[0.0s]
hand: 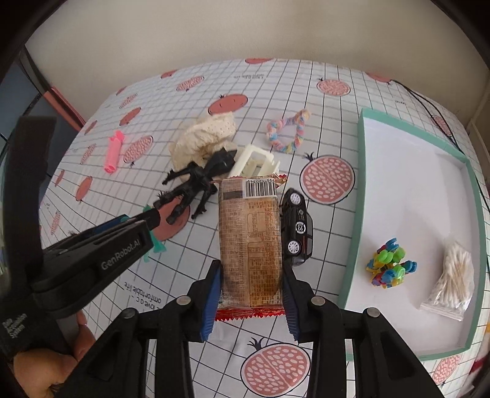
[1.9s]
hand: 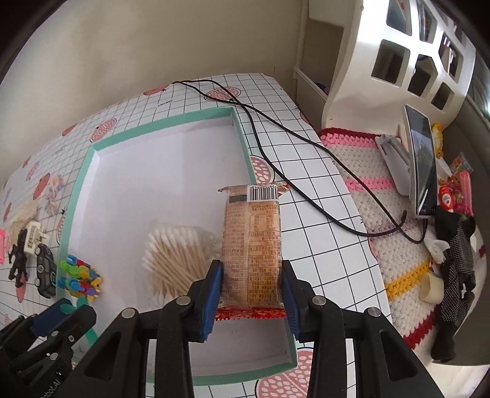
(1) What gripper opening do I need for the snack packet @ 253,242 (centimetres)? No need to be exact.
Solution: 4
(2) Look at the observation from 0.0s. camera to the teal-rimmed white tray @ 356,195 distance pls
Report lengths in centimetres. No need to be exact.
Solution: 18
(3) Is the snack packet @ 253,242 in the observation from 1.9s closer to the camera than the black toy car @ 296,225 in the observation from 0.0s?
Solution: yes
